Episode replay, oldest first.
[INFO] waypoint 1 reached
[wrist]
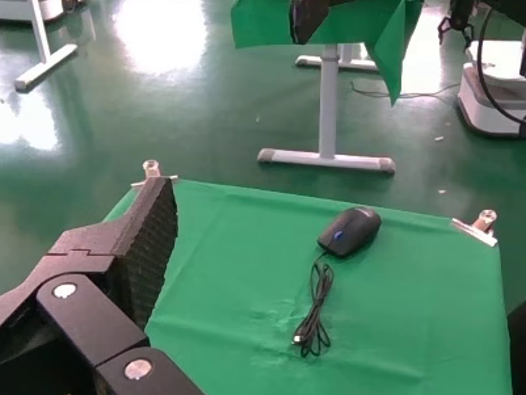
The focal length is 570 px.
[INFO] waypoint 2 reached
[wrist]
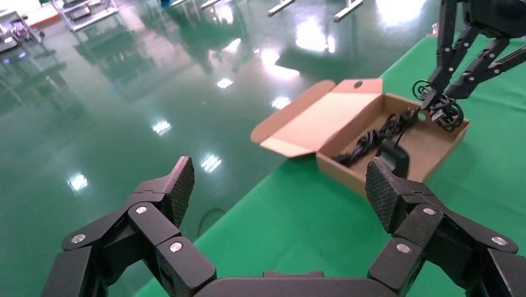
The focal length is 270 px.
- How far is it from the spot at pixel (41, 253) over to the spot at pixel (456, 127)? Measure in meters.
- 1.90 m
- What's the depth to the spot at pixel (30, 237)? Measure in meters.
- 1.52 m
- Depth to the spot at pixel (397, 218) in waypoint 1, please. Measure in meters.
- 0.90 m
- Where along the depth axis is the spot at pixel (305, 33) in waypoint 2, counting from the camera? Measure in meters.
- 2.96 m
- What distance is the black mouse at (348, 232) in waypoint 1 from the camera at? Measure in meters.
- 0.83 m
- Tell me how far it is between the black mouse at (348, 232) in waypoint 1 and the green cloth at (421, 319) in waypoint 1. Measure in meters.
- 0.17 m
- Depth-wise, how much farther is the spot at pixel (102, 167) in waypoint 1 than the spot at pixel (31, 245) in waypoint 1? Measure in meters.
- 0.38 m
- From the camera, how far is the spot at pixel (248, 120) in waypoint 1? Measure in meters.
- 2.82 m
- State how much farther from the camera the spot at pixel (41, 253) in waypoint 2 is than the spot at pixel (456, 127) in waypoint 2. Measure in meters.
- 0.96 m
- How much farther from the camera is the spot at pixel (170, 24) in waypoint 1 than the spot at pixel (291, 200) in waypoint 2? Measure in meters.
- 3.43 m
